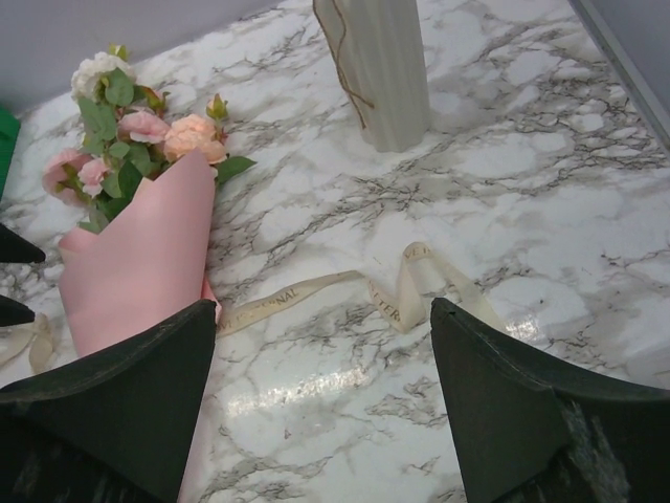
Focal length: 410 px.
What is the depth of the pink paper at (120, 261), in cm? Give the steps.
Actual size ≈ 16.0 cm
Edge pixels: (60, 287), (209, 224)
Size in pixels = √((209 - 60)² + (287 - 224)²) = 162 px
Distance from the camera = focal length · actual size / size in pixels = 410 · 16.0 / 162 = 40.5 cm
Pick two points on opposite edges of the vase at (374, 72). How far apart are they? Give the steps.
Actual size ≈ 8.1 cm
Edge pixels: (339, 78), (424, 65)
Size in pixels = √((424 - 339)² + (78 - 65)²) = 86 px
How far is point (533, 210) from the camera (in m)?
0.400
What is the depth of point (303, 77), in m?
0.550
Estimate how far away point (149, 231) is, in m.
0.418
